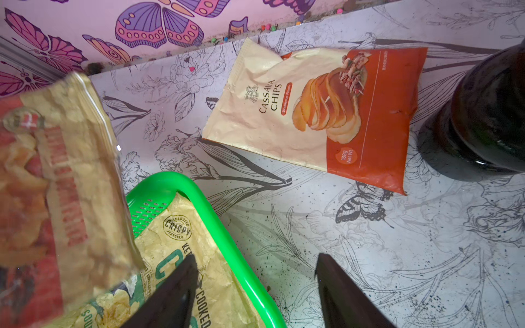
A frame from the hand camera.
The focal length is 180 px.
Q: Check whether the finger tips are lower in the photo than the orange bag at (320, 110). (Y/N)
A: Y
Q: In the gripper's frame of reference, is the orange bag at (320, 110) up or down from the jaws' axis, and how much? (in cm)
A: up 2.9
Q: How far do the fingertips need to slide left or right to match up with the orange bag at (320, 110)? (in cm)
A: right 9.0
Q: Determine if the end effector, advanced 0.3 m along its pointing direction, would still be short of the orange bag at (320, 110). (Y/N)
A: N
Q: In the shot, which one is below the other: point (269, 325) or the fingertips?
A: point (269, 325)
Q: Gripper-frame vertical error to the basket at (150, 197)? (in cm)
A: down 6.4
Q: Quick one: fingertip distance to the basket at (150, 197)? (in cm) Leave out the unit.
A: 21.0
